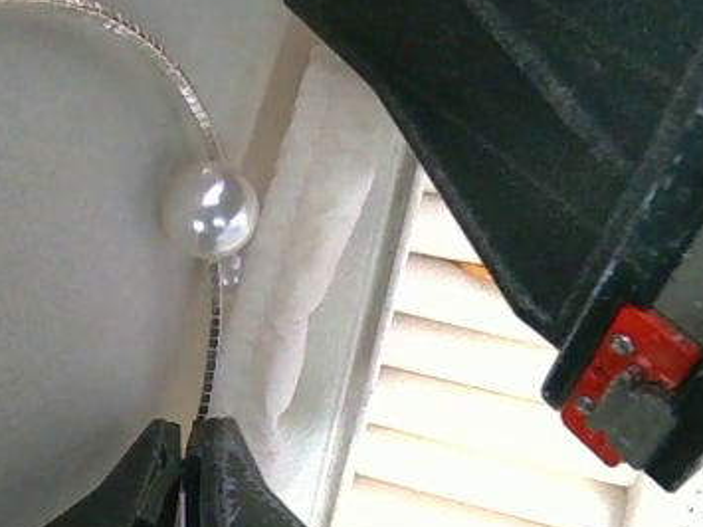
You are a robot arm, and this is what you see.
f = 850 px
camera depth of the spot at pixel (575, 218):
11 centimeters
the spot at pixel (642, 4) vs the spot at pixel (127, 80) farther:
The spot at pixel (127, 80)
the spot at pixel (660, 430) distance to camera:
8 centimeters
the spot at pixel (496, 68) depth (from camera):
11 centimeters
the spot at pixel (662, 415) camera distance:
8 centimeters
